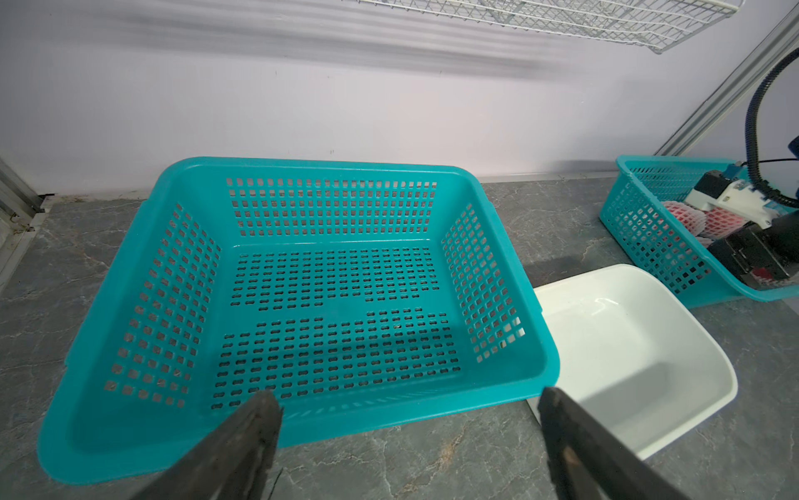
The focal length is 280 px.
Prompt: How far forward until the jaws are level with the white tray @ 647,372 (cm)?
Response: approx. 19.5 cm

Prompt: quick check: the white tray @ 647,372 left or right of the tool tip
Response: right

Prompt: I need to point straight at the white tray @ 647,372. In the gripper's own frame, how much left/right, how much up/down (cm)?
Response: right by 32.1 cm / down by 21.5 cm

